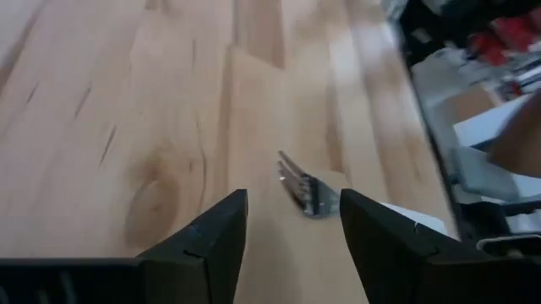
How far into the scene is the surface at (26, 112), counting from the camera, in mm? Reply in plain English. The range from the camera to the surface at (26, 112) is 87 millimetres.
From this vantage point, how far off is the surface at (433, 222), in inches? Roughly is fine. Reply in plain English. Relative to the camera, the surface at (433, 222) sits at a depth of 8 inches.
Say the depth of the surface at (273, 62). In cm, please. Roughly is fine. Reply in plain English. From where the picture was taken, the surface at (273, 62) is about 18 centimetres away.
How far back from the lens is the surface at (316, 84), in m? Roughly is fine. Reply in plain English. From the viewpoint of this photo, the surface at (316, 84) is 0.20 metres away.
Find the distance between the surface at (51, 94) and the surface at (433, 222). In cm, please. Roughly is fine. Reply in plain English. As the crow flies, the surface at (51, 94) to the surface at (433, 222) is 25 centimetres.
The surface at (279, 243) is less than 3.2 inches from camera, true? No
